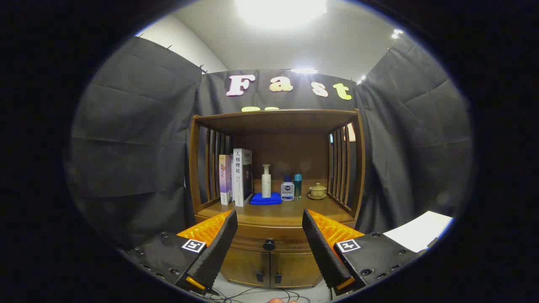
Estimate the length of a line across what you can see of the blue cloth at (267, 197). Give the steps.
True size ≈ 12.4 cm
Endpoints: (251, 199), (280, 197)
Size in the image = √((280 − 251)² + (199 − 197)²) = 29 px
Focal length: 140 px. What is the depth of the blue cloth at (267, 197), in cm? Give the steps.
Depth = focal length × true size / size in the image = 140 × 12.4 / 29 = 59.9 cm
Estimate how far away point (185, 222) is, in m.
0.81
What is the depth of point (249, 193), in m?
0.61
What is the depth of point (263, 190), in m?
0.62
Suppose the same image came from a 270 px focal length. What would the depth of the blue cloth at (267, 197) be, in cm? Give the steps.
Depth = focal length × true size / size in the image = 270 × 12.4 / 29 = 115.4 cm
